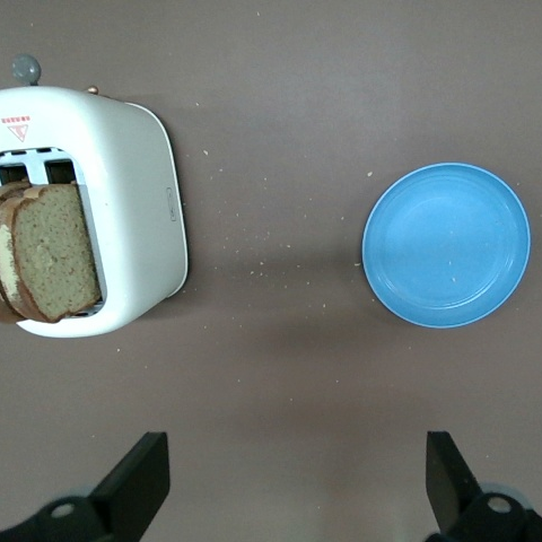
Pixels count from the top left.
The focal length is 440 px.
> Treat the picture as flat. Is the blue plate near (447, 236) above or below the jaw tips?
In the picture, the blue plate near (447, 236) is above the jaw tips.
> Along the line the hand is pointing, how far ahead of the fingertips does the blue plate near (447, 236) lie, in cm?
It's 37.8 centimetres.
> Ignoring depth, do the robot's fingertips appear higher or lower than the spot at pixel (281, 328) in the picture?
In the picture, the robot's fingertips appear lower than the spot at pixel (281, 328).
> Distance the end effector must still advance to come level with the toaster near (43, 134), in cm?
Roughly 21.3 centimetres ahead of the tips.
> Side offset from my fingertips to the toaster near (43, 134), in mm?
Just about 227 millimetres left.
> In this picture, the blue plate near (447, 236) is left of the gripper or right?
Right!
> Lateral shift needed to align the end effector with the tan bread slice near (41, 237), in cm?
Best guess: 21.3 centimetres left.
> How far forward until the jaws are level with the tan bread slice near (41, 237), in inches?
About 7.2 inches along the axis.
